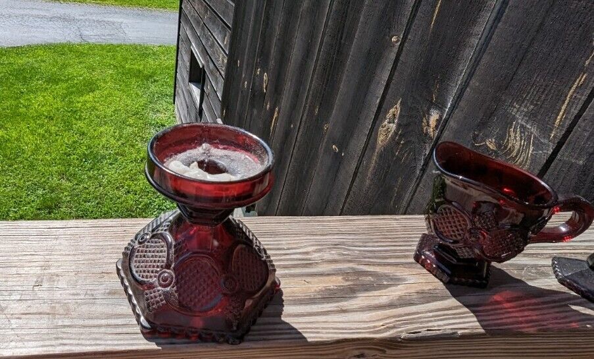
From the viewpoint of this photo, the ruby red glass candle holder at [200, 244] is 41.8cm away.
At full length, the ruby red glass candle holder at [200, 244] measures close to 13.0cm.
